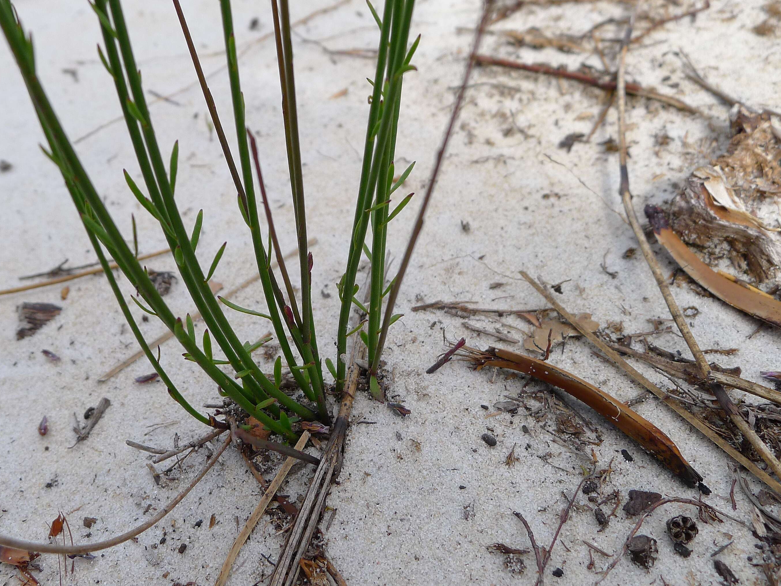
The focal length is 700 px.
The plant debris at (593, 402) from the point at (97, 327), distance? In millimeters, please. 142 mm
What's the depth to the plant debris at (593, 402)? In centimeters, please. 17 cm
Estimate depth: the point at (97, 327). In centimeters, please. 22 cm
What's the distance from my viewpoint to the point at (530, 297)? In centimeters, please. 20 cm
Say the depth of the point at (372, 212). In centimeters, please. 14 cm
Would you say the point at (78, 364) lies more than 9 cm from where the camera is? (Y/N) Y
